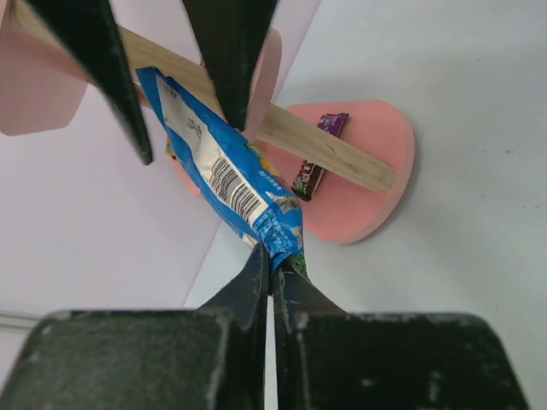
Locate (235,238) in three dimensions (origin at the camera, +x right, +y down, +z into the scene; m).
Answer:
(-0.089, 0.067, 0.723)

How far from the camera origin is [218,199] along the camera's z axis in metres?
0.144

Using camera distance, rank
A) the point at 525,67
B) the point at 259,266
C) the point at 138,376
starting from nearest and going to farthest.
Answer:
the point at 138,376
the point at 259,266
the point at 525,67

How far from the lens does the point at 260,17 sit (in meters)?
0.132

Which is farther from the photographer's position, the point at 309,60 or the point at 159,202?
the point at 159,202

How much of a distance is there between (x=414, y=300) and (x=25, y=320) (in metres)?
0.849

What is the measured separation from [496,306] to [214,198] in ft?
0.739

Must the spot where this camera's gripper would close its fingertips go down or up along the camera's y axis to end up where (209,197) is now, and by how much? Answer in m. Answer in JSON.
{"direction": "up", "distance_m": 0.022}

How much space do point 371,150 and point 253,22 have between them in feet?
0.872

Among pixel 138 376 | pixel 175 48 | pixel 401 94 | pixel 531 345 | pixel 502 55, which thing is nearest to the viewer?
pixel 138 376

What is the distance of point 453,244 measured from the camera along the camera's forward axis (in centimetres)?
28.6

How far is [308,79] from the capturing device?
0.639m

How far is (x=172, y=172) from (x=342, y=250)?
1.604 feet

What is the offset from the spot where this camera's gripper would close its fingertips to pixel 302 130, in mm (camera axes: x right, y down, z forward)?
(24, -82, 130)

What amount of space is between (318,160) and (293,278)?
211 mm

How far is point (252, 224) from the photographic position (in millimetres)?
133

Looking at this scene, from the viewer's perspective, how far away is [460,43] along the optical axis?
0.348m

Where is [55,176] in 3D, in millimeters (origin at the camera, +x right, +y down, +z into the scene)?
(-452, -64, 677)

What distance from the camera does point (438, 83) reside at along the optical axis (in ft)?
1.168

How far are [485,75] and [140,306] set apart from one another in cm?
85.8

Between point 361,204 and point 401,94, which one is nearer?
point 361,204

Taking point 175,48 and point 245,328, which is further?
point 175,48

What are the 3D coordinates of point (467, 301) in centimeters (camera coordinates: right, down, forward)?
(15.1, 7.4, 26.1)

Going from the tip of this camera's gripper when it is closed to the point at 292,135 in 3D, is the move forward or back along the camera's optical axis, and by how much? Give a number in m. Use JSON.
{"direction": "forward", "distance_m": 0.128}

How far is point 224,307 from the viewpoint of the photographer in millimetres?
78

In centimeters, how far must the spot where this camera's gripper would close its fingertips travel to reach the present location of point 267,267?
3.9

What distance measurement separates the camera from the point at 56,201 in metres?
0.696
